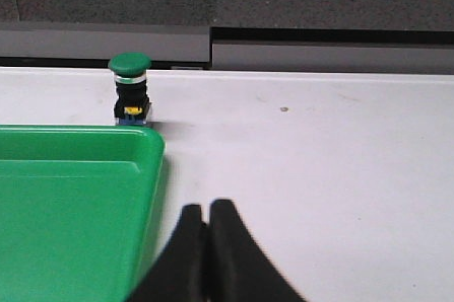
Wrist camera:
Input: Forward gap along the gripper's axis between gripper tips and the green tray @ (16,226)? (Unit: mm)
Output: 219 mm
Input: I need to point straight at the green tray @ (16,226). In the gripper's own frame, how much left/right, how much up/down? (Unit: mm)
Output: left: 142 mm, down: 144 mm
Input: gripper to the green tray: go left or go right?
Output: left
